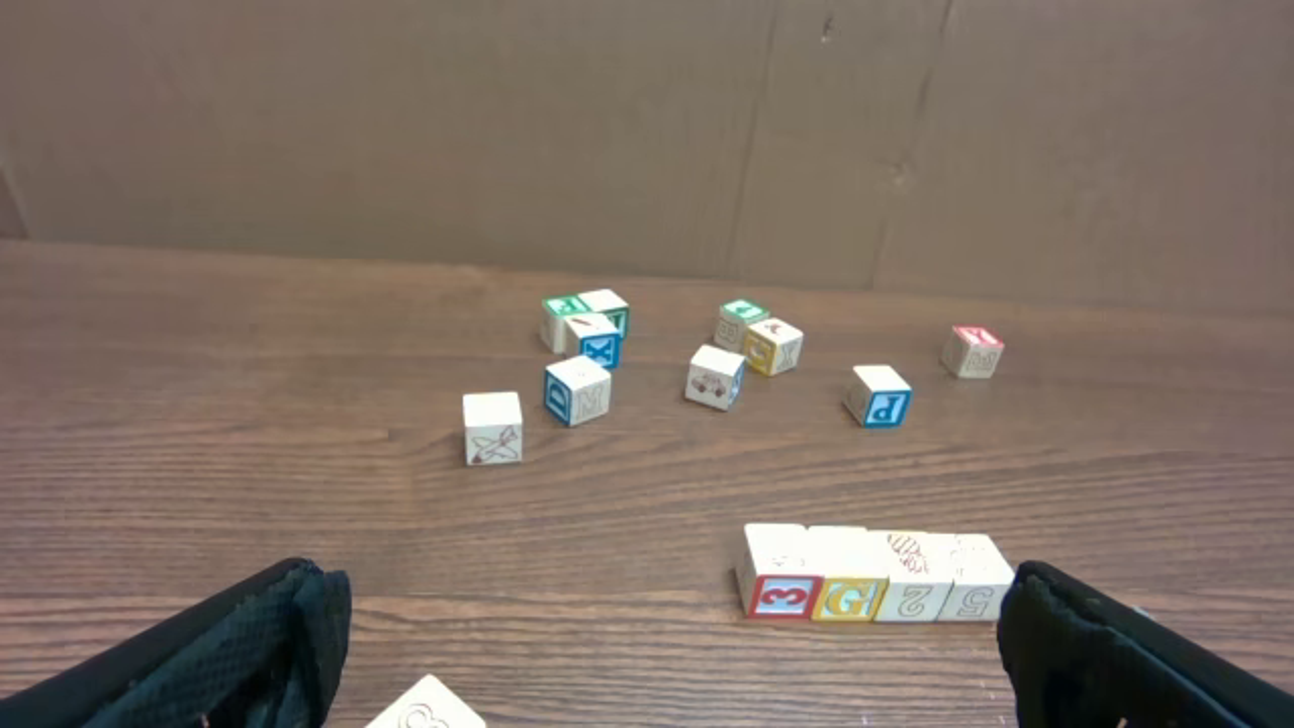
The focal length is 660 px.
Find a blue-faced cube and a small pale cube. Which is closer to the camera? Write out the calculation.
Blue-faced cube: pixel (878, 393), depth ≈ 43.2 cm
Small pale cube: pixel (492, 411), depth ≈ 36.6 cm
Comparison: 36.6 < 43.2
Answer: small pale cube
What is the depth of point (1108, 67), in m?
0.559
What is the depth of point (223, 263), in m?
0.563
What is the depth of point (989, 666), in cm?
29.3
